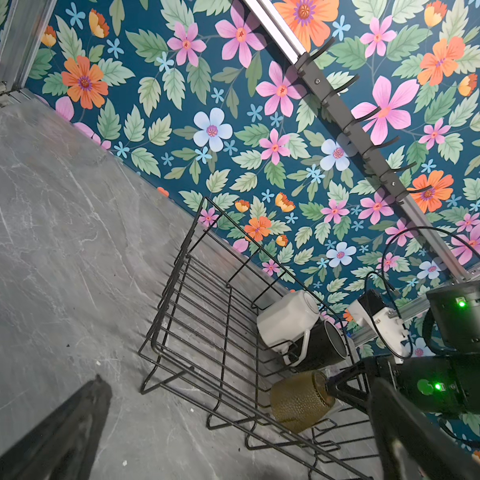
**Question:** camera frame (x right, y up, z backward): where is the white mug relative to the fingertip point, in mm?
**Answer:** [94, -88, -420]

